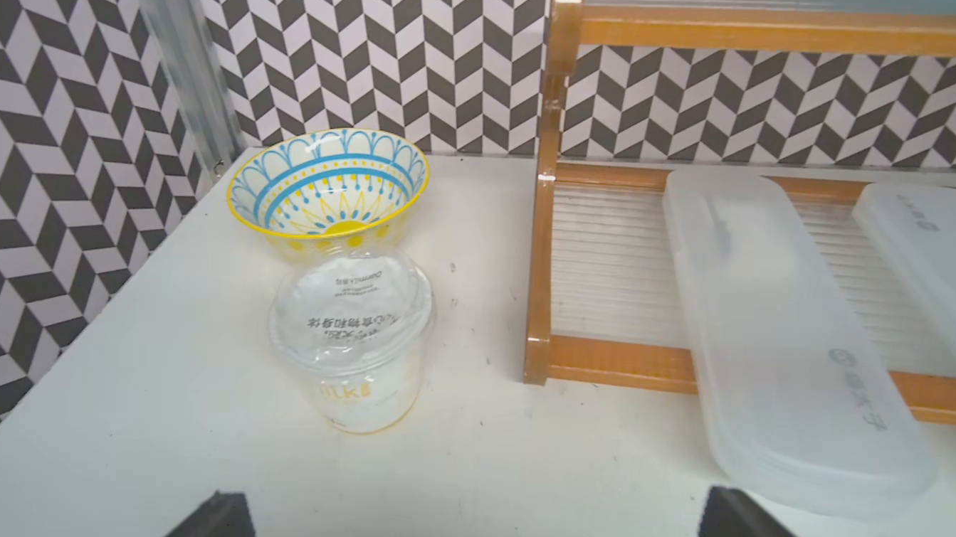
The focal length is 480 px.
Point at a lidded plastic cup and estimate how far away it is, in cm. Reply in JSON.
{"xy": [349, 360], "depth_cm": 19.6}
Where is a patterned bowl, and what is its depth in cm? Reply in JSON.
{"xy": [328, 188], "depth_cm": 38.4}
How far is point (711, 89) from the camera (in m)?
0.438
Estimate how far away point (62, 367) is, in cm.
26.9
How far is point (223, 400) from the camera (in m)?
0.249
